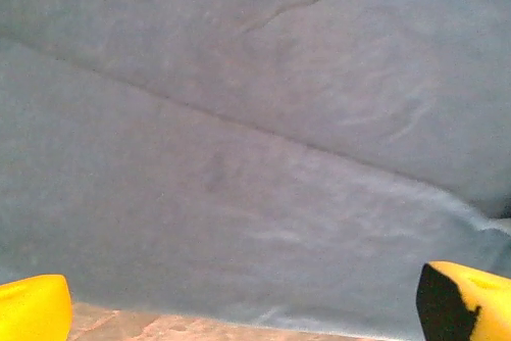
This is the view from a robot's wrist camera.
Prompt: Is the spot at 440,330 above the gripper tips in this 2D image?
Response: No.

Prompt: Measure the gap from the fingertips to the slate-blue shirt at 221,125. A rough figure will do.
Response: 17 cm.

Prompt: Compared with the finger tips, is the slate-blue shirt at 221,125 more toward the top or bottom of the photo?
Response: Top.

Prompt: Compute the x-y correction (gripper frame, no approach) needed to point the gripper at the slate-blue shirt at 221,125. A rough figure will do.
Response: Left: 1 cm, then down: 3 cm.

